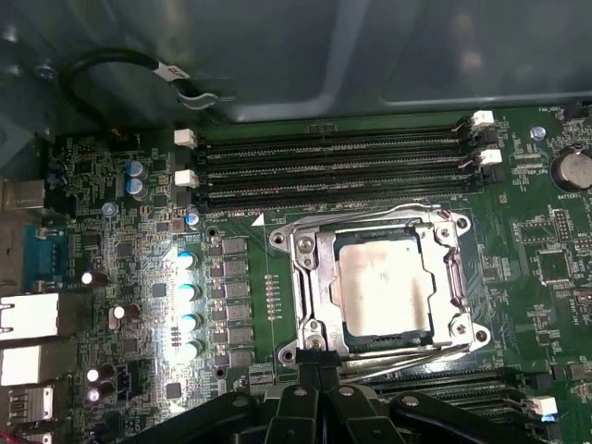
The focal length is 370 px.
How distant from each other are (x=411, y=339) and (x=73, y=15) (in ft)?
0.604

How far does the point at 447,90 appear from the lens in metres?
0.184

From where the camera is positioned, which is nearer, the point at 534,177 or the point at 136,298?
the point at 136,298

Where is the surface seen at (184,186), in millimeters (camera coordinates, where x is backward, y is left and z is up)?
(-180, 55, 20)

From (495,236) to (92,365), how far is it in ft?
0.682

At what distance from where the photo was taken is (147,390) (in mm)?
167

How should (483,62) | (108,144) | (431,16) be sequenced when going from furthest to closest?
(108,144), (483,62), (431,16)

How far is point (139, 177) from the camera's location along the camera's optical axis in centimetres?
18.0

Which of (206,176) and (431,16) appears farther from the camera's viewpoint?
(206,176)

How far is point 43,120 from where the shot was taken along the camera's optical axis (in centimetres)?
14.4

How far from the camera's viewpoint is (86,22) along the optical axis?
121mm

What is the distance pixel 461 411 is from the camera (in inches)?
4.02

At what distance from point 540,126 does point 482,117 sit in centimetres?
4.9

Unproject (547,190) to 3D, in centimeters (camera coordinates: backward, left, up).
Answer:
(-19.5, -13.5, 2.0)

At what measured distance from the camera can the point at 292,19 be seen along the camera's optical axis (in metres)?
0.129

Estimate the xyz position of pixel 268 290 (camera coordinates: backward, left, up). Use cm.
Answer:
(-17.8, 1.3, -3.1)

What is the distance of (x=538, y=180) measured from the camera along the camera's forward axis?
196 mm

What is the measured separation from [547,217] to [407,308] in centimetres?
9.4

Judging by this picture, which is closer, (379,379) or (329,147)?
(379,379)

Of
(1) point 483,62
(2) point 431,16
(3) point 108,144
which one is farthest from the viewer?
(3) point 108,144

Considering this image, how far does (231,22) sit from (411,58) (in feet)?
0.252

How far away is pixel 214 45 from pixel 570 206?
196 millimetres

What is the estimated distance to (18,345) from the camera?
14.3cm
